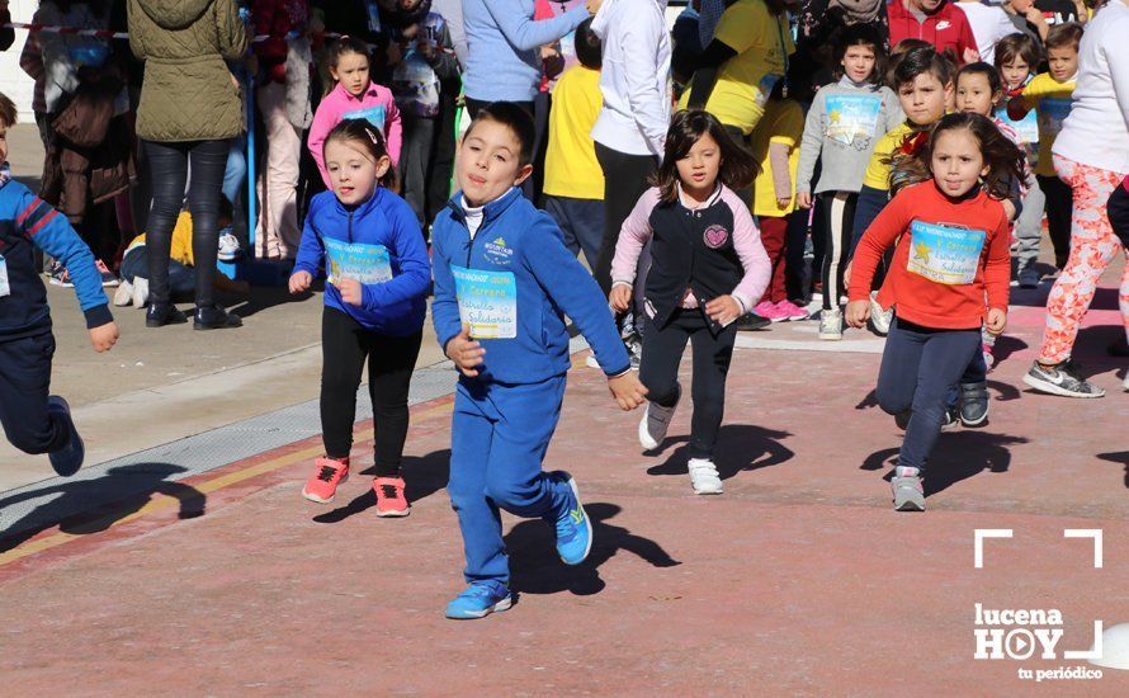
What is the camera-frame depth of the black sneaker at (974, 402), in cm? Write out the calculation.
Edge pixels: (975, 382), (973, 427)
Actual span parallel to the image plane ~ 21.1 cm
Apparent span = sqrt((975 - 973)**2 + (427 - 382)**2) = 45 px
Focal length ~ 3200 px
Distance = focal length * actual span / apparent span = 3200 * 21.1 / 45 = 1500.4 cm
